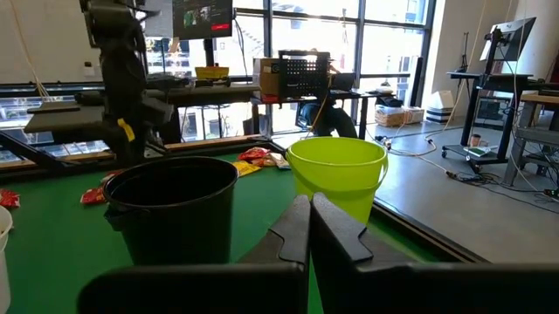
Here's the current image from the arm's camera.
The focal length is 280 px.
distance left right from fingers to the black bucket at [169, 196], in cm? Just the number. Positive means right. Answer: -17.1
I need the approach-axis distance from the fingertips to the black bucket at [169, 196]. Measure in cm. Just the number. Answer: 25.6
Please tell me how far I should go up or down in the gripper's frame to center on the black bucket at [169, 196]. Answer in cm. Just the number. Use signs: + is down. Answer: 13.7
